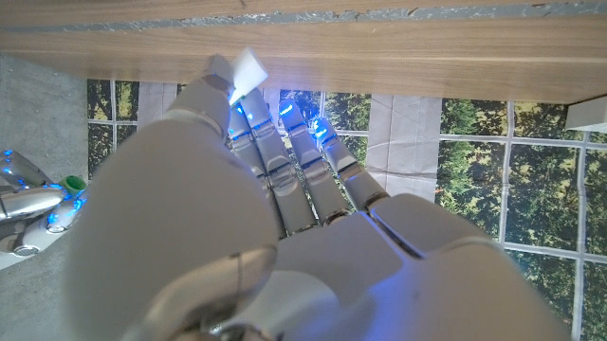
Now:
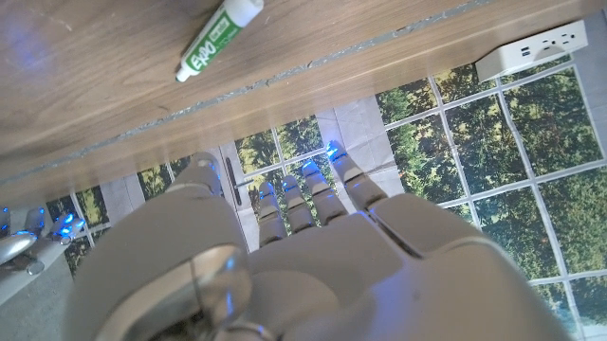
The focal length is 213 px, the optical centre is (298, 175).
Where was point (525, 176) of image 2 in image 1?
[574, 248]
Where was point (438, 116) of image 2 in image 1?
[503, 146]
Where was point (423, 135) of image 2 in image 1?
[478, 160]
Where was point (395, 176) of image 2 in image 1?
[430, 190]
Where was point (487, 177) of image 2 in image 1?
[531, 231]
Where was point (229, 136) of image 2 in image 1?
[277, 80]
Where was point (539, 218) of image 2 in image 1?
[570, 296]
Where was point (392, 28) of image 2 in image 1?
[526, 1]
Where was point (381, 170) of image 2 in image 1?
[419, 177]
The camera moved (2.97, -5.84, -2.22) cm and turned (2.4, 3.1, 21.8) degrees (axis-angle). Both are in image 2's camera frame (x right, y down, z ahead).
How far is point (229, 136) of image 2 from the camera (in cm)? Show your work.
In image 1: (277, 80)
Lens distortion: small, but non-square pixels can throw off triangulation
Depth ≈ 50.5 cm
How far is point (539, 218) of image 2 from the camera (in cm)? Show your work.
In image 1: (570, 296)
Lens distortion: small, but non-square pixels can throw off triangulation
Depth ≈ 44.8 cm
